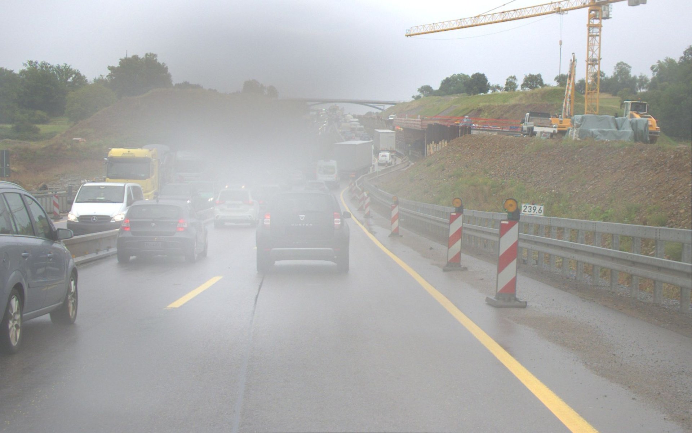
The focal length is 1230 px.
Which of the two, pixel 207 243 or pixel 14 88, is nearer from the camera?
pixel 14 88

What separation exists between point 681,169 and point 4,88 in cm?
4019

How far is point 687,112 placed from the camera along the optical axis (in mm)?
16585

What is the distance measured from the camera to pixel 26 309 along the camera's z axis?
1129 cm

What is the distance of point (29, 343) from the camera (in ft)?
34.1

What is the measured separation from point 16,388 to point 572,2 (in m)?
9.93

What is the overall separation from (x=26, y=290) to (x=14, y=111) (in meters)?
1.84

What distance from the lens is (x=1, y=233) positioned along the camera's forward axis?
10.3 meters

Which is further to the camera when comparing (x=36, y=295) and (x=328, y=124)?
(x=328, y=124)

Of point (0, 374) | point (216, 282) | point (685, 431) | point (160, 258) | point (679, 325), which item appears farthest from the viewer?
point (160, 258)

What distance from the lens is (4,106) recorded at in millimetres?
10366

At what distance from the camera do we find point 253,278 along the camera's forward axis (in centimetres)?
2280

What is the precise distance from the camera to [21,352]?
1041cm

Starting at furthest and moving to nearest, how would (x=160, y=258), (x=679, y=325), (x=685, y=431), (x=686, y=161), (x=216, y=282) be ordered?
1. (x=686, y=161)
2. (x=160, y=258)
3. (x=216, y=282)
4. (x=679, y=325)
5. (x=685, y=431)

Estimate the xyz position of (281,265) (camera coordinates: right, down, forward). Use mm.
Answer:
(-1161, 992, 22990)

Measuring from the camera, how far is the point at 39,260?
34.2ft

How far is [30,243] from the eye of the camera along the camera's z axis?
10430 millimetres

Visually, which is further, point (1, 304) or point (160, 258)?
point (160, 258)

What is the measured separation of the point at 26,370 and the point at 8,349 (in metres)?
0.50

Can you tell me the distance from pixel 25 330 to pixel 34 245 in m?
0.75

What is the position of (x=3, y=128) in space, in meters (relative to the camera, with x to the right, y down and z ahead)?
(-2.86, -0.70, 10.36)

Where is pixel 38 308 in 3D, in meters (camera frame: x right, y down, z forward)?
(-2.57, 0.80, 10.38)

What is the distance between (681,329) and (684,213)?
2518 centimetres
